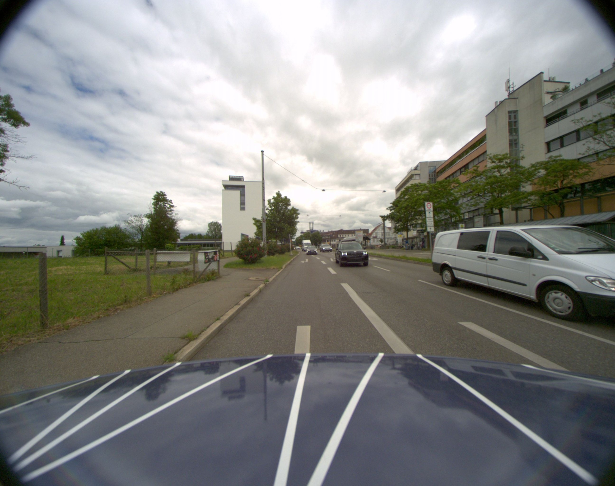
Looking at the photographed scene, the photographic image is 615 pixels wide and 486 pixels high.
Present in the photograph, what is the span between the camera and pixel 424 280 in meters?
8.88

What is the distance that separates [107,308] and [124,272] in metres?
7.99

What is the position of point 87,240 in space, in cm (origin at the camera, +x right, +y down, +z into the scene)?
(-3632, -87, 3543)

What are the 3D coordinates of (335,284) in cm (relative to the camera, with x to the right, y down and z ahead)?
(112, 160, 893)

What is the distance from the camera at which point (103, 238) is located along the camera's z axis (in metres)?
38.1

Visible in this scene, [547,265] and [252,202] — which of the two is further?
[252,202]

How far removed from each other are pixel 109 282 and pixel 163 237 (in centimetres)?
4522

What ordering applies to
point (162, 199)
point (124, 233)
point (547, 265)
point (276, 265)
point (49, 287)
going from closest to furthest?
point (547, 265) → point (49, 287) → point (276, 265) → point (124, 233) → point (162, 199)

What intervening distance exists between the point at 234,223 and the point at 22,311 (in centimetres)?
7180

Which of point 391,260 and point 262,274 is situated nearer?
point 262,274

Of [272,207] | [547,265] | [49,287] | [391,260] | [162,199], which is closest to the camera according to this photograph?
[547,265]

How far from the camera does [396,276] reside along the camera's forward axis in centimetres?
1024

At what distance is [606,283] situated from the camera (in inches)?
162

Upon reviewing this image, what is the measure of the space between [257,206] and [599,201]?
72398mm

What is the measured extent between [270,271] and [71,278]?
905 centimetres

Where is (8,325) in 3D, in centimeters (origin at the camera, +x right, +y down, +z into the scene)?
(-582, 155, 418)

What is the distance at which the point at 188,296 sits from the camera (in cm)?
676

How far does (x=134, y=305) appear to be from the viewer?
535cm

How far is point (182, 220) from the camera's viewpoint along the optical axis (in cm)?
4962

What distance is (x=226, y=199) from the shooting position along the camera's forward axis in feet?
241

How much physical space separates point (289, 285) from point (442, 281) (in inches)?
228

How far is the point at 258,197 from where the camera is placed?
247ft

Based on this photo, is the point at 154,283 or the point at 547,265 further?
the point at 154,283
